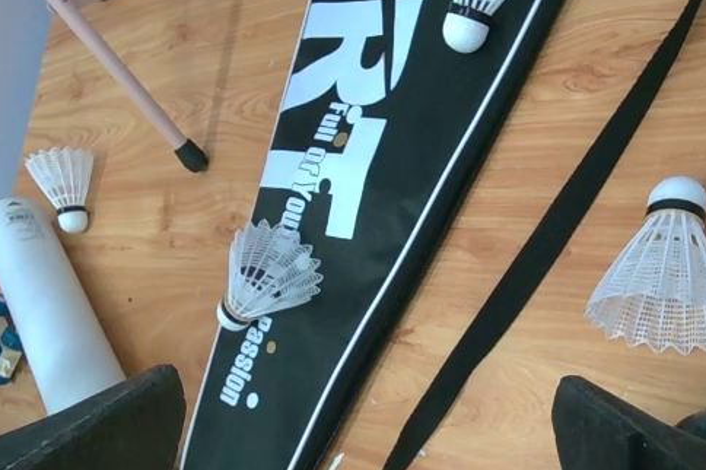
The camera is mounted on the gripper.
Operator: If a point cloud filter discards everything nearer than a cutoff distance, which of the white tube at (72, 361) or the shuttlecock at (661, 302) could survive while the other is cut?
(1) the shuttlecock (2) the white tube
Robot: 2
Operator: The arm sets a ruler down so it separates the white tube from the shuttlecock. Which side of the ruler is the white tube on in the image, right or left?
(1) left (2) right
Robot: 1
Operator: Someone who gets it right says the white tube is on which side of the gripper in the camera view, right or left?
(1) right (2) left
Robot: 2
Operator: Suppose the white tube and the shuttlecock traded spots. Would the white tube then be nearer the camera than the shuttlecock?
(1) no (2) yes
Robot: 2
